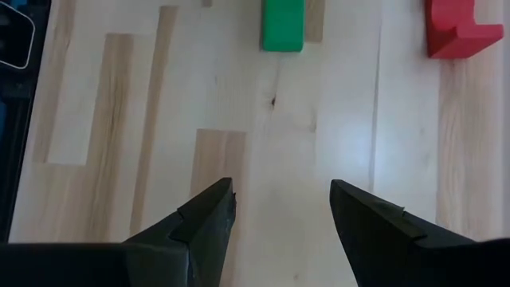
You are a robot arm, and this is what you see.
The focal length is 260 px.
**Seen from the camera, does reaching the green block located at [283, 25] from its right put the hand between the red arch block located at [458, 28] and the green block located at [283, 25]?**
yes

**Once the image is turned upside down by a half-turn rotation, is the red arch block located at [458, 28] on the left or right of the green block located at [283, 25]?**
left

